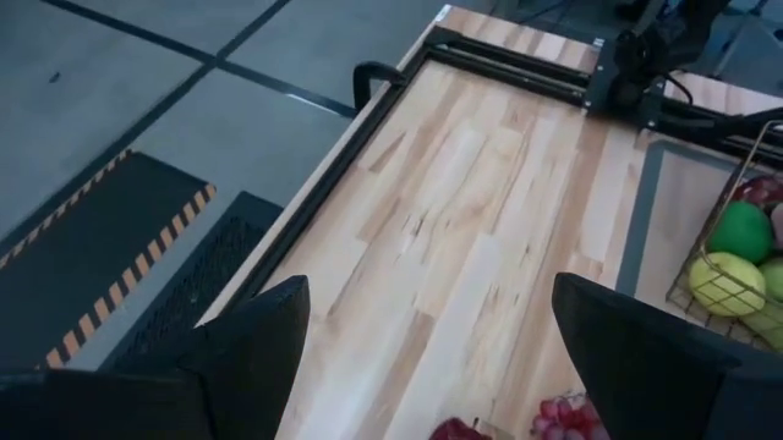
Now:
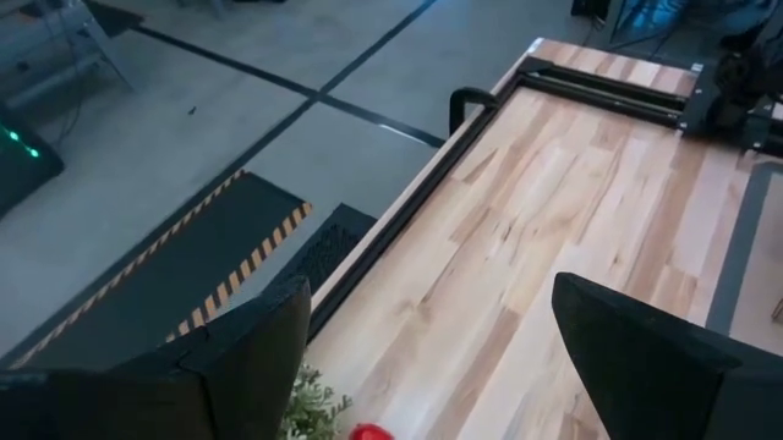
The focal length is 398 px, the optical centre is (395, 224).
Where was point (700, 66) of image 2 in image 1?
[601, 41]
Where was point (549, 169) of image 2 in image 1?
[460, 153]
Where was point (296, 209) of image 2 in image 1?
[198, 192]
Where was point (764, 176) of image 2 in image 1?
[657, 155]
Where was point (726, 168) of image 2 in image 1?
[625, 147]
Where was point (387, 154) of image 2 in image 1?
[297, 127]
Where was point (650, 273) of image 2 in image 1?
[559, 261]
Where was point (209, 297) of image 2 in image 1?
[100, 300]
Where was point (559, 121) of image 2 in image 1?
[469, 99]
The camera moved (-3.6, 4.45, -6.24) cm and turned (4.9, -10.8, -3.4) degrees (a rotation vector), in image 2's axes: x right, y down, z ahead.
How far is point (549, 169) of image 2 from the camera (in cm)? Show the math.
Same point in image 1: (460, 153)
Lens distortion: small
Without the rotation = (460, 153) rotated by (-4.9, 10.8, 3.4) degrees = (543, 191)
Parallax in y = 191 − 169 = 22 px
Pixels from centre = 191 − 224 = -33 px
Depth = (focal length × move down − pixels from centre × move ahead) ÷ parallax = (398 × 4.45 − (-33) × (-6.24)) ÷ 22 = (1771.1 − 205.92) ÷ 22 = 1565.18 ÷ 22 = 71.1 cm
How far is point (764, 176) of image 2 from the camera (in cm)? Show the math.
Same point in image 1: (657, 155)
Lens distortion: small
Without the rotation = (657, 155) rotated by (-4.9, 10.8, 3.4) degrees = (781, 202)
Parallax in y = 202 − 176 = 26 px
Pixels from centre = 202 − 224 = -22 px
Depth = (focal length × move down − pixels from centre × move ahead) ÷ parallax = (398 × 4.45 − (-22) × (-6.24)) ÷ 26 = (1771.1 − 137.28) ÷ 26 = 1633.82 ÷ 26 = 62.8 cm
